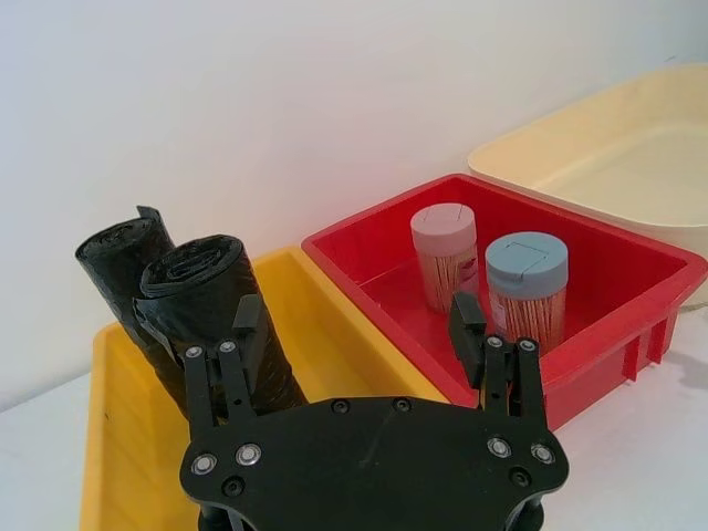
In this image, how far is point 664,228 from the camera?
0.898 feet

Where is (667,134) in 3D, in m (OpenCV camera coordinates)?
(0.395, -0.172, 0.545)

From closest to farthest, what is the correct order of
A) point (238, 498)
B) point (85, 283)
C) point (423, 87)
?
point (238, 498)
point (85, 283)
point (423, 87)

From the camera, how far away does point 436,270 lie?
34.5 cm

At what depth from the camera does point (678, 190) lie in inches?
17.41

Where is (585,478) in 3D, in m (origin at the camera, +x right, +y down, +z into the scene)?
(0.127, 0.114, 0.237)

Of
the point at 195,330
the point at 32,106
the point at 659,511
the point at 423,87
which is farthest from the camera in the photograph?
the point at 423,87

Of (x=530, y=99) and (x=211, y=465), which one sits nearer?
(x=211, y=465)

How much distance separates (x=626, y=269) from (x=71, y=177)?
17.22 inches

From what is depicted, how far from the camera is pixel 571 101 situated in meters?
0.57

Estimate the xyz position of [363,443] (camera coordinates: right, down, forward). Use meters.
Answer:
(0.002, 0.040, 0.102)

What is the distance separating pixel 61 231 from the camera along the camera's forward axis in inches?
15.01

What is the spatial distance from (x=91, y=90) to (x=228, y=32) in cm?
12.3

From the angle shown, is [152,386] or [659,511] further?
[152,386]

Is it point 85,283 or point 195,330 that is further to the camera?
point 85,283

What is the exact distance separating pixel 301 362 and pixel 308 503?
280 mm

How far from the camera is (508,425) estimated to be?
10.7 centimetres

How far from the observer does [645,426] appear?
0.832 feet

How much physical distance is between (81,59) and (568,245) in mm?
404

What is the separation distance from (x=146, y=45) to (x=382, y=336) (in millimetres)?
305

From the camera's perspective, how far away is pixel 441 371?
231 mm

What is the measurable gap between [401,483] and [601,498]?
0.20 m

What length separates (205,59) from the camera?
37.6 cm
